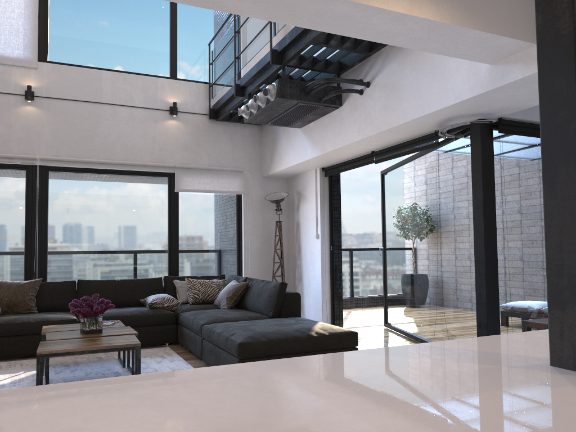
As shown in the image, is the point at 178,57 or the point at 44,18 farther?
the point at 178,57

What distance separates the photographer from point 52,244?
6.03m

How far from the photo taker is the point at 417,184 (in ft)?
17.9

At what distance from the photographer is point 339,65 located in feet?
16.7

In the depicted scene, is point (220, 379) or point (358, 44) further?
point (358, 44)

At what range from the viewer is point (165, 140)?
6585 millimetres

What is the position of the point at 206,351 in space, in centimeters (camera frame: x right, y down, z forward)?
(-69, 109, 426)

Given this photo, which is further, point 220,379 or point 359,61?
point 359,61

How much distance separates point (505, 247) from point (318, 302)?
2740 millimetres

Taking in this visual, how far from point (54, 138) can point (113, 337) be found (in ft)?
11.0

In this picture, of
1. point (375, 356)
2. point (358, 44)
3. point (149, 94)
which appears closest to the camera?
point (375, 356)

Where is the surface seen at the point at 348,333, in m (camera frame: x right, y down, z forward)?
(0.47, 0.86, 3.89)

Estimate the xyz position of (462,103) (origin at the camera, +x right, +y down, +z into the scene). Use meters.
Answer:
(1.28, -0.89, 3.67)

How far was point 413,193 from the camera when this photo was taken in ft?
18.3

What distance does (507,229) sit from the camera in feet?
13.8

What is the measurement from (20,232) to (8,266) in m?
0.42

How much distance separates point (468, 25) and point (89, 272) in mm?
5146

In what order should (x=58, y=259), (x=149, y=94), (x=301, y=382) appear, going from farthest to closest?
(x=149, y=94)
(x=58, y=259)
(x=301, y=382)

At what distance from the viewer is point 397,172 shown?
19.9 ft

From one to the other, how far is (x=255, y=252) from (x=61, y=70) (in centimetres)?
338

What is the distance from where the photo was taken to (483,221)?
4.06 metres

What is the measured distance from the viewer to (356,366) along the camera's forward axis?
1159mm

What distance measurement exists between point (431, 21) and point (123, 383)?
2489mm
